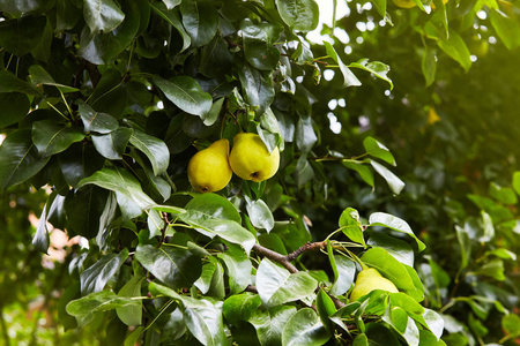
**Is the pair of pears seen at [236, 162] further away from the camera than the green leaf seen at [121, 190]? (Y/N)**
Y

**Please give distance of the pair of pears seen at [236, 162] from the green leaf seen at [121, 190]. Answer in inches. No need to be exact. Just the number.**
8

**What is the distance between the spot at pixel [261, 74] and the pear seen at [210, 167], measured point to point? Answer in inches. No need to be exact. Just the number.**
6

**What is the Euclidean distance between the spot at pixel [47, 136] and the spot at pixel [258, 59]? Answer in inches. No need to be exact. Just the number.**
12

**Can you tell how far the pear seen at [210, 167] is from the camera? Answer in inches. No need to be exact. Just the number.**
41

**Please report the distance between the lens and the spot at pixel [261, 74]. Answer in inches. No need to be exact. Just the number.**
42

